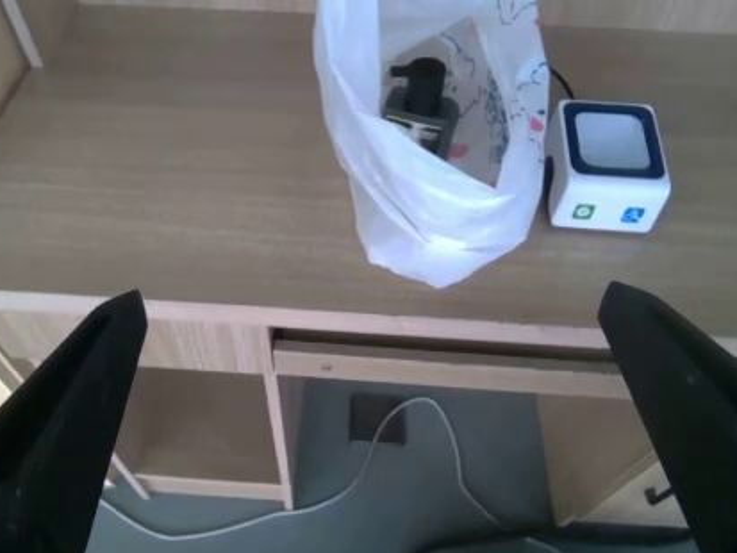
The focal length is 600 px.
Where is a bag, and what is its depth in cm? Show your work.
Location: (445, 213)
Opposite edges: (334, 143), (543, 143)
Apparent size = 543 - 334 = 209 px
Actual size: about 14.9 cm
Depth = focal length * actual size / apparent size = 600 * 14.9 / 209 = 42.8 cm
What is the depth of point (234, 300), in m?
0.48
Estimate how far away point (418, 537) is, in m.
1.02
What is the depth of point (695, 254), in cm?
51.4
